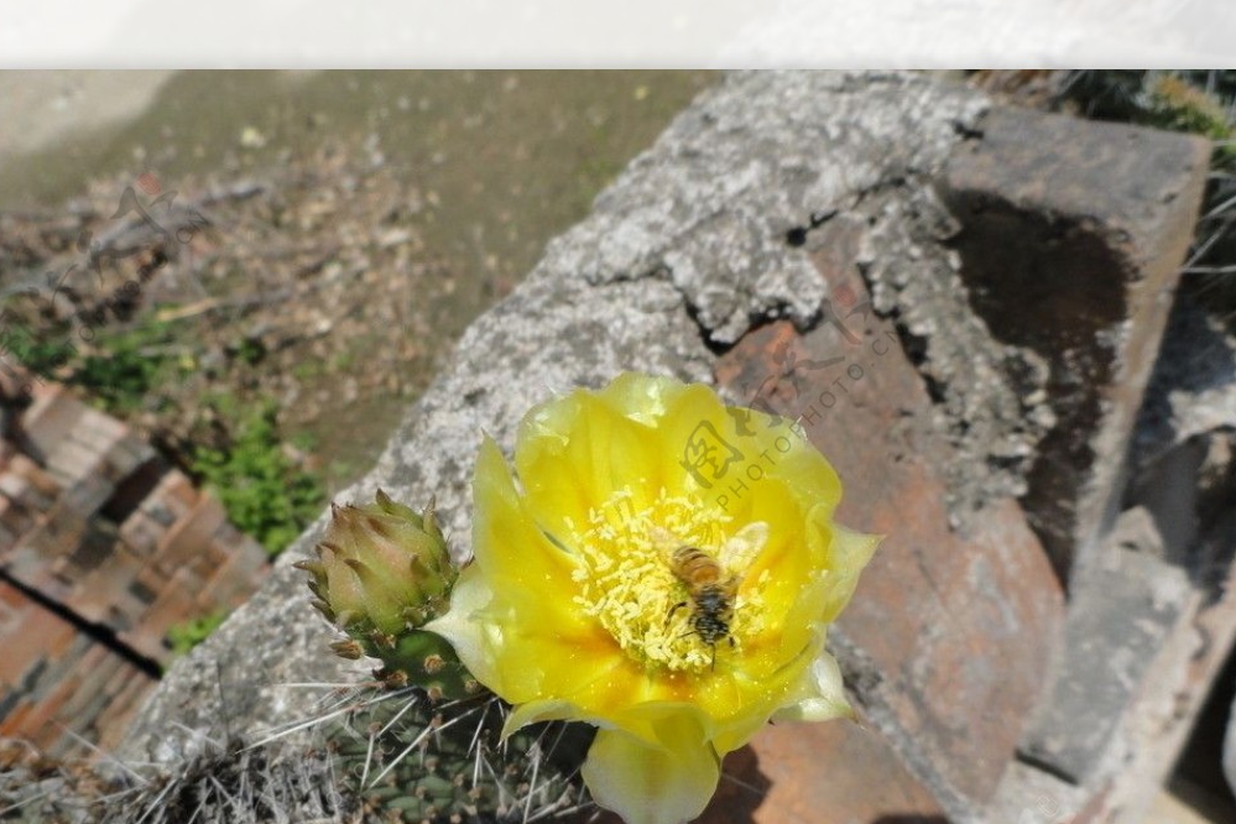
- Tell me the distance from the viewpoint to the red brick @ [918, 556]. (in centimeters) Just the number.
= 36.1
